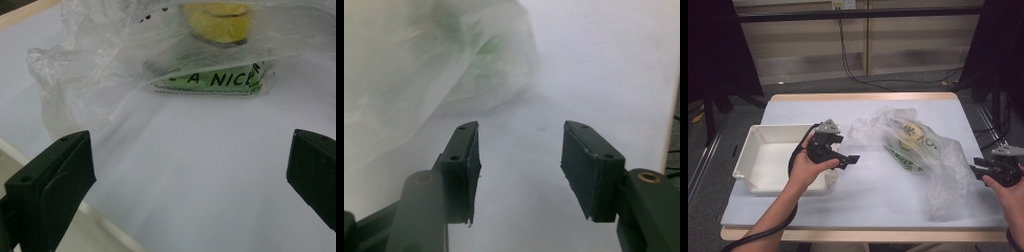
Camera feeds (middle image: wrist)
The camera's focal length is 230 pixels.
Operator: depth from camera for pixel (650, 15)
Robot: 22.8 centimeters
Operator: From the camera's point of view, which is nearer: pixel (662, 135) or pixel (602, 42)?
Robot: Pixel (662, 135)
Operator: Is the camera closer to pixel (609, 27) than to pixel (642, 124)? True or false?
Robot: False
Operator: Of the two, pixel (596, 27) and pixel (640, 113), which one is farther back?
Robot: Pixel (596, 27)
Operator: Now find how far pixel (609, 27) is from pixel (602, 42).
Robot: 2.4 centimeters
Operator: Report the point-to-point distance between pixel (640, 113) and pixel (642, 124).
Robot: 1.0 centimeters
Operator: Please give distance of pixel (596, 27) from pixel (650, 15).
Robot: 5.6 centimeters
